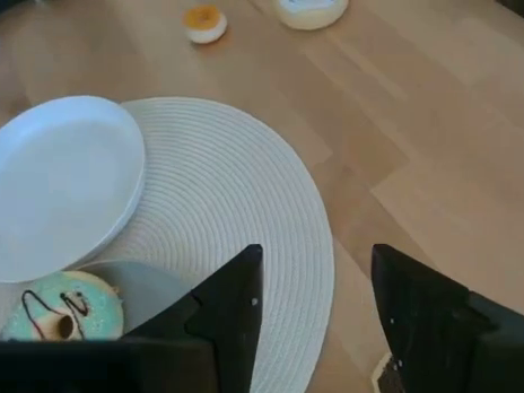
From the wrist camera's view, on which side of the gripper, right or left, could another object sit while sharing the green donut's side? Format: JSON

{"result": "left"}

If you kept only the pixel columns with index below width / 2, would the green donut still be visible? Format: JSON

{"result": "yes"}

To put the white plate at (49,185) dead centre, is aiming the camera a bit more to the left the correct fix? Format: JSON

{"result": "yes"}

